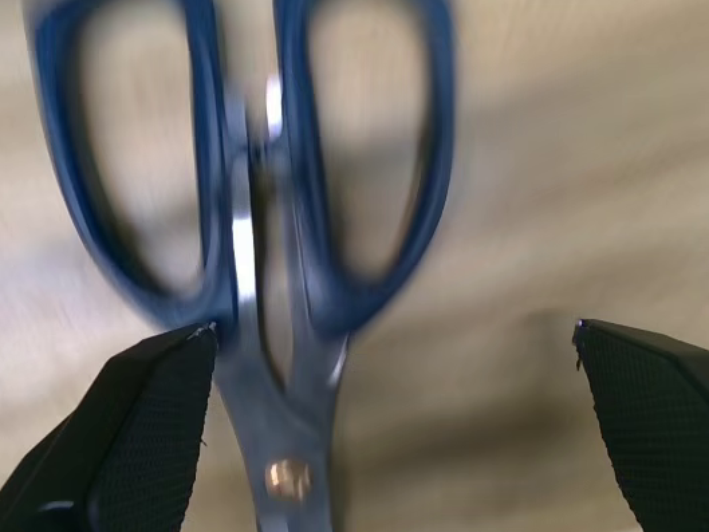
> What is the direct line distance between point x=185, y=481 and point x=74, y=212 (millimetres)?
56 millimetres
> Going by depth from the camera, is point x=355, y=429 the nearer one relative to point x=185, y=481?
No
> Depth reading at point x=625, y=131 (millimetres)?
111 millimetres
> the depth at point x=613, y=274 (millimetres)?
113 millimetres
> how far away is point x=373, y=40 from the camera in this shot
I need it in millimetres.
106 millimetres
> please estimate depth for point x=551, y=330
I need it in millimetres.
114 millimetres
